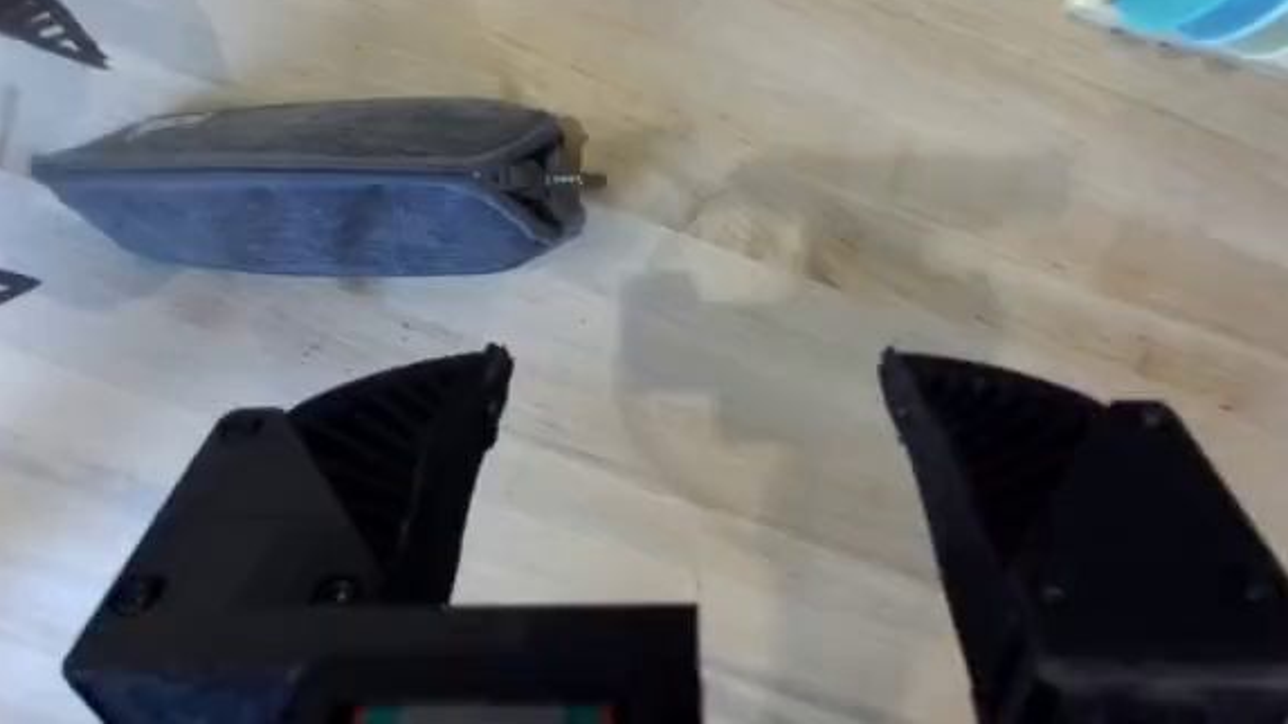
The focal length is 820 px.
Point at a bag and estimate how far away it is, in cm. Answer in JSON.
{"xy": [297, 183], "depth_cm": 34.9}
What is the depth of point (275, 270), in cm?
40.1
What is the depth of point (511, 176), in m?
0.362
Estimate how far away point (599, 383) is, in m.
0.452
